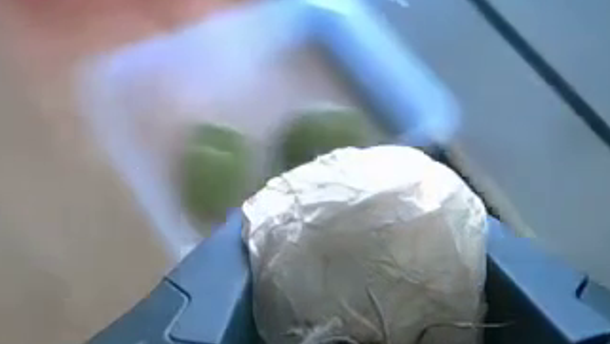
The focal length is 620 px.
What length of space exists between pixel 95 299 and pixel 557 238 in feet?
4.691

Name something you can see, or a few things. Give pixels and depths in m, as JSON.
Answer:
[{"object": "off-white garlic bulb", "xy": [363, 280], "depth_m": 0.081}]

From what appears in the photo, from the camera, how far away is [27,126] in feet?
1.184

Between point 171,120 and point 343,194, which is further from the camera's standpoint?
point 171,120

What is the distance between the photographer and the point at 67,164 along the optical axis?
356 mm

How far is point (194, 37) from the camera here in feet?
1.139

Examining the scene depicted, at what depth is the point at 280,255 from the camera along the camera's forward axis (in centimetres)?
8.2

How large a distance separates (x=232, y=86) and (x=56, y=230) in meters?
0.144

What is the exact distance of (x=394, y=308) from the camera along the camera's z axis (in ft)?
0.265

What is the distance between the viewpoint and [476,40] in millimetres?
1818

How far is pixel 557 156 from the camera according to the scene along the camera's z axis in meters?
1.679

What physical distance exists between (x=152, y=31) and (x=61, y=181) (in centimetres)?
12.8

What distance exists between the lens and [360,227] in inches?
3.23

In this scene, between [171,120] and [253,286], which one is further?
[171,120]

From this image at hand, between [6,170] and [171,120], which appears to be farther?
[171,120]

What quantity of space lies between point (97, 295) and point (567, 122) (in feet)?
5.518

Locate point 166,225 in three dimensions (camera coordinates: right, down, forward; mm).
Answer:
(-66, 25, 298)

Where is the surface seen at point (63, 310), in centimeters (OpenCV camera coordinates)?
(-12.1, 6.9, 31.8)
